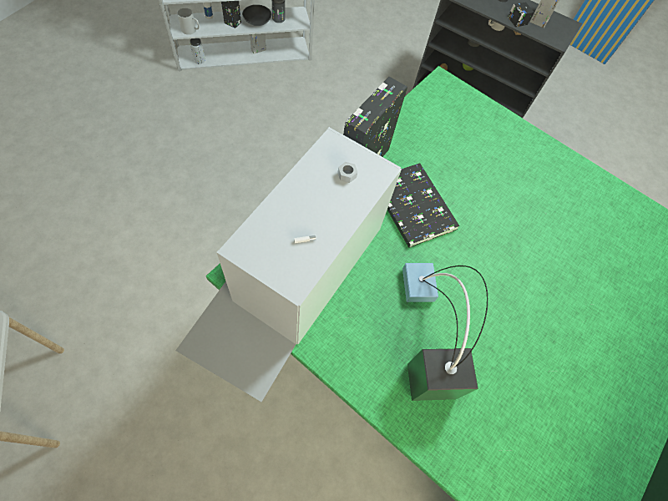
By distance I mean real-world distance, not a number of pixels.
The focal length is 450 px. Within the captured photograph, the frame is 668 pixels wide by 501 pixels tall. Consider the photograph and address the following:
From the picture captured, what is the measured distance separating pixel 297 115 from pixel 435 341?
188.3cm

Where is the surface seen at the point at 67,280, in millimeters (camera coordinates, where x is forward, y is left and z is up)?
(2088, 1236, -137)

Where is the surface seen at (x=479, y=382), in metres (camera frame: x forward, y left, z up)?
(1.112, -0.360, -0.324)

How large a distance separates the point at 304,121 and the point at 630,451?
7.157 feet

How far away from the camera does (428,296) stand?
1.162 metres

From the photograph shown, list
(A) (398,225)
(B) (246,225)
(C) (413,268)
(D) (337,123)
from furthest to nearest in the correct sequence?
(D) (337,123)
(A) (398,225)
(C) (413,268)
(B) (246,225)

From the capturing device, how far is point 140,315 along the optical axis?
2.043 meters

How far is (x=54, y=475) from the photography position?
1.735 meters

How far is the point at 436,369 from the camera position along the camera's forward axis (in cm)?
96.7

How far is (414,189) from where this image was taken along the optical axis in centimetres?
133.3

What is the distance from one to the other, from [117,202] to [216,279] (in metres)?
1.410

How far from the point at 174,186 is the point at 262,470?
1.448 m

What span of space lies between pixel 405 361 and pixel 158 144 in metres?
1.970

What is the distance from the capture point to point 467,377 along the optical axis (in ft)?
3.169

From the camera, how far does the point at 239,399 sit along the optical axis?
6.286 feet

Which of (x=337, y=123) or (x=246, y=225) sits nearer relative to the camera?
(x=246, y=225)

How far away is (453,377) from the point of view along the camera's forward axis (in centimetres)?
96.3

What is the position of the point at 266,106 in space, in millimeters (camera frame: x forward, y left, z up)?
(2668, 398, 853)

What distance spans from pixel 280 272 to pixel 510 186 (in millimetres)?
856

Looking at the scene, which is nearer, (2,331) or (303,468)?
(2,331)

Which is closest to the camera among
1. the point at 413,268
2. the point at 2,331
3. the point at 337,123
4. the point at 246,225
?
the point at 246,225

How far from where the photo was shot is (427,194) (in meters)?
1.327
